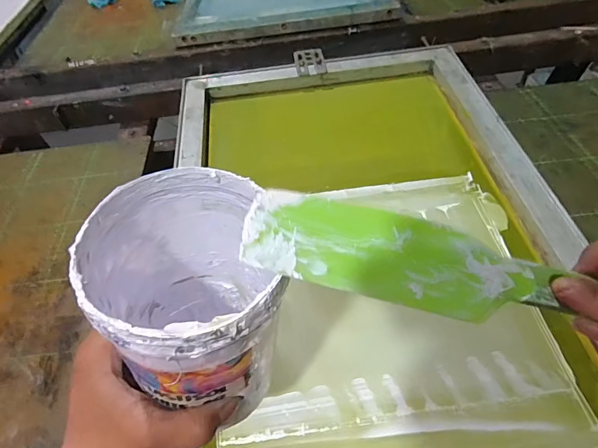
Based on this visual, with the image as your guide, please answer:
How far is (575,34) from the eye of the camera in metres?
0.73

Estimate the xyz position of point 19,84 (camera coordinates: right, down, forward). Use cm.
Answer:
(-58.1, -29.1, 78.9)

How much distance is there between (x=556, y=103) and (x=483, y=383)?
50.5 centimetres

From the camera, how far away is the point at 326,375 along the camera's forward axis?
1.301 ft

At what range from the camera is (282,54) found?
2.682ft

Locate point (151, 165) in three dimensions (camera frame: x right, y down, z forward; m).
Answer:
(-0.270, -0.107, 0.706)

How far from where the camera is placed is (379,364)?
39.7 cm

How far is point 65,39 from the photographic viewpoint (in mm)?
963

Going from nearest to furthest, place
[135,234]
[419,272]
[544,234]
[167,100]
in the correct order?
[419,272], [135,234], [544,234], [167,100]

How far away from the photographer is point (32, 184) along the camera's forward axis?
0.62 m

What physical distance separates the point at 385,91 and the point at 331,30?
0.24 metres

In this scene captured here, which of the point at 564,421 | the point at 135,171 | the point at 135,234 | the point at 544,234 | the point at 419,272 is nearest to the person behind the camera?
the point at 419,272

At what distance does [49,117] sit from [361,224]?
750 millimetres

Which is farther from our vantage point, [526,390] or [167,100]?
[167,100]

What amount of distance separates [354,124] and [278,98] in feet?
0.47

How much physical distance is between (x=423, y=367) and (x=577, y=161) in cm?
40.4

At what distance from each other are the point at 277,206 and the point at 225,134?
0.48 metres

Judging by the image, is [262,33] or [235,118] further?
[262,33]

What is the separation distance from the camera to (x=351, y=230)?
185 millimetres

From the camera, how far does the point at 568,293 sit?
0.18 m

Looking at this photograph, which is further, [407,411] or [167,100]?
[167,100]

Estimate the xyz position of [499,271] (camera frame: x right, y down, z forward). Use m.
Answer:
(0.094, 0.022, 0.191)

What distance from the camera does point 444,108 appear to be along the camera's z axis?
24.08 inches
